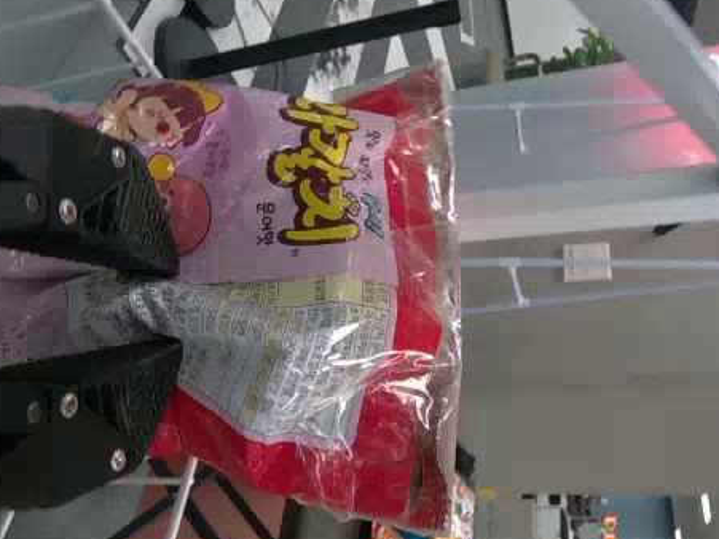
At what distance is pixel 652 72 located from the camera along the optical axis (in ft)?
0.611

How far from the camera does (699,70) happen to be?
183 millimetres

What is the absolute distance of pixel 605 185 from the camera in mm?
233

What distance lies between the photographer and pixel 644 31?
0.175 m

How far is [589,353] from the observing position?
149.2cm

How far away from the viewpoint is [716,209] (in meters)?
0.225
